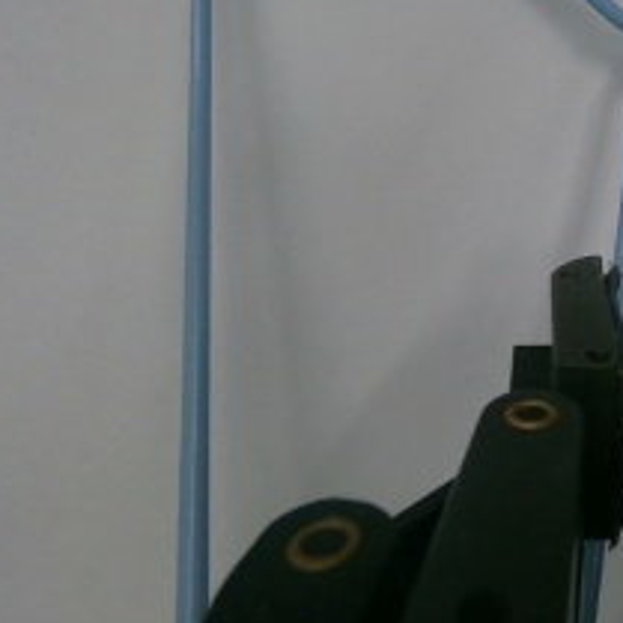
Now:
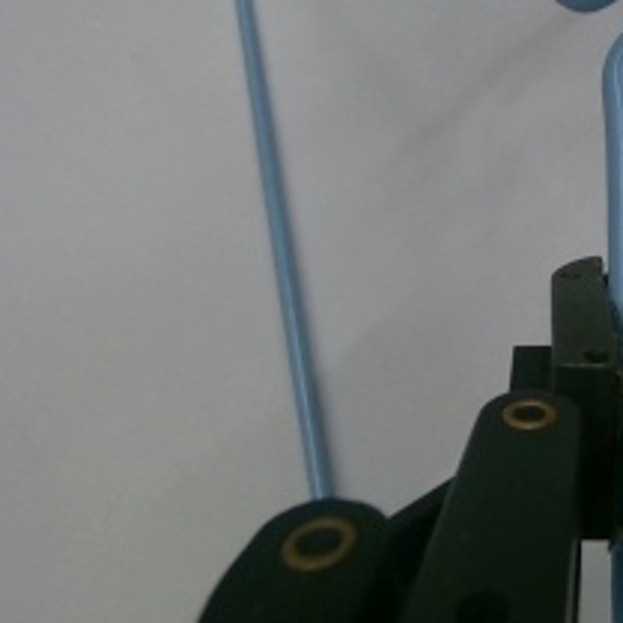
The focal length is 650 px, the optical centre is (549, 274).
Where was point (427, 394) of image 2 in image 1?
[375, 327]
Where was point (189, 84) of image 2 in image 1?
[74, 73]
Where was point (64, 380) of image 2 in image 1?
out of view
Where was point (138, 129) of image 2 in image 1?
[29, 128]
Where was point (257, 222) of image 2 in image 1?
[170, 193]
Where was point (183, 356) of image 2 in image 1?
[116, 341]
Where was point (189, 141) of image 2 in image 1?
[84, 129]
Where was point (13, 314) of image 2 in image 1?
out of view
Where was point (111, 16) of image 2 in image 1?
out of view
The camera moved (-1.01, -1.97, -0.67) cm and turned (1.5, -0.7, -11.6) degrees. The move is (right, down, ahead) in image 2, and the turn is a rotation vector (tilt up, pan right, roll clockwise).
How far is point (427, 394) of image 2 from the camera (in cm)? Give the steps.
Same point in image 1: (375, 327)
Lens distortion: small
Corrected for the turn = (375, 327) rotated by (-1.5, 0.7, 11.6) degrees = (374, 309)
Parallax in y = 309 - 394 = -85 px
Pixels from centre = 309 - 274 = 35 px
Depth = (focal length * move down - pixels from centre * move ahead) / parallax = (650 * (-1.97) - 35 * (-0.67)) / (-85) = (-1280.5 - (-23.45)) / (-85) = -1257.05 / (-85) = 14.8 cm
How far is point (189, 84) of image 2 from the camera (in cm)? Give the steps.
Same point in image 1: (74, 73)
Lens distortion: small
Corrected for the turn = (74, 73) rotated by (-1.5, 0.7, 11.6) degrees = (138, 4)
Parallax in y = 4 - 84 = -80 px
Pixels from centre = 4 - 274 = -270 px
Depth = (focal length * move down - pixels from centre * move ahead) / parallax = (650 * (-1.97) - (-270) * (-0.67)) / (-80) = (-1280.5 - 180.9) / (-80) = -1461.4 / (-80) = 18.3 cm
